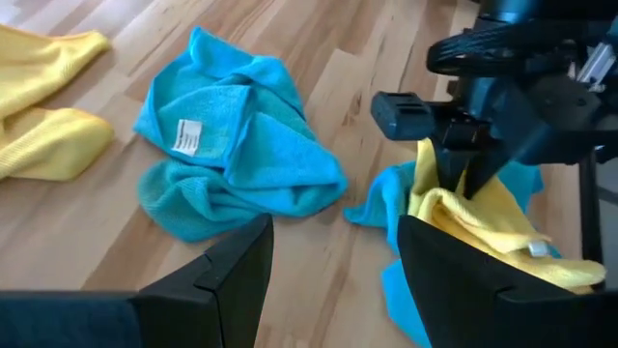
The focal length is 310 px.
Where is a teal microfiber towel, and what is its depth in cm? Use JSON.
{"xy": [377, 214], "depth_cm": 27.8}
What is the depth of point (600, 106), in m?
0.184
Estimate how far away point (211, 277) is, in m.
0.064
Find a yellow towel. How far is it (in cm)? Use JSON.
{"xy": [52, 140], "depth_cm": 25.1}
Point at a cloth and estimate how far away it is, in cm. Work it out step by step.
Position in the image: (249, 167)
Opposite edges: (138, 185), (299, 96)
Apparent size = √((299 − 138)² + (185 − 96)²) = 184 px
True size ≈ 17.1 cm
Distance = focal length × true size ÷ apparent size = 310 × 17.1 ÷ 184 = 28.8 cm
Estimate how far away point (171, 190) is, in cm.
25.2
